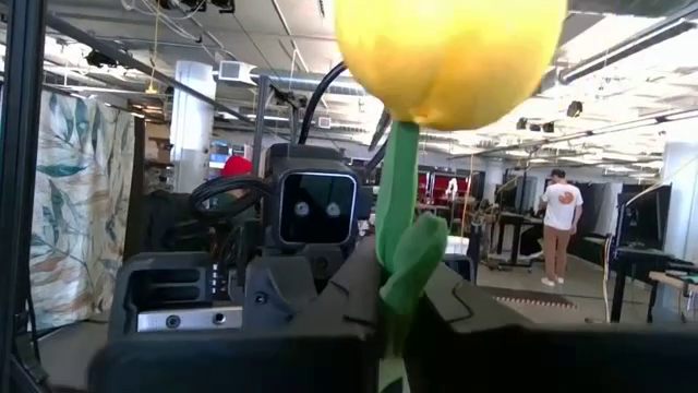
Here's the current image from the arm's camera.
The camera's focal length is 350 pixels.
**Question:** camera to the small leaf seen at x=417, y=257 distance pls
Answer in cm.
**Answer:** about 7.3 cm

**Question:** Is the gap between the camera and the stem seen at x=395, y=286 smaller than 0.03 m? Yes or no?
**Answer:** no

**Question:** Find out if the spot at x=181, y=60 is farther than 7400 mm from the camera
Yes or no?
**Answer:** no

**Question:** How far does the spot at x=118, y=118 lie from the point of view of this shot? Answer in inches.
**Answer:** about 116.2 in

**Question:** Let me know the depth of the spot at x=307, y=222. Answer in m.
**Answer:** about 0.199 m

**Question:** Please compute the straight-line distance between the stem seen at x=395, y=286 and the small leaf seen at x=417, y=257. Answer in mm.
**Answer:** about 8 mm

